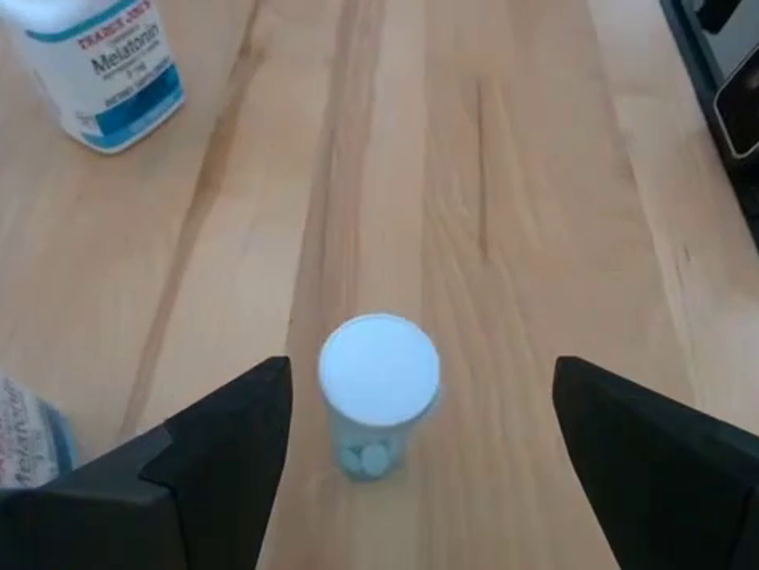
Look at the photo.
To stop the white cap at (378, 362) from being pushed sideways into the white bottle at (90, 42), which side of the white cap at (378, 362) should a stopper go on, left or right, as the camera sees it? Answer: left
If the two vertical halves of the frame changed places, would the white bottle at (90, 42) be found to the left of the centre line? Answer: no
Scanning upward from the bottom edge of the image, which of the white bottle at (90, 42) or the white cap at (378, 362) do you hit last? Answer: the white bottle
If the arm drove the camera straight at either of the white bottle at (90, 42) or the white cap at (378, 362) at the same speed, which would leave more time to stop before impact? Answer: the white bottle
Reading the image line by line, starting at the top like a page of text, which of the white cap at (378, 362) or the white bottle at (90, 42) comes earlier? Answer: the white bottle
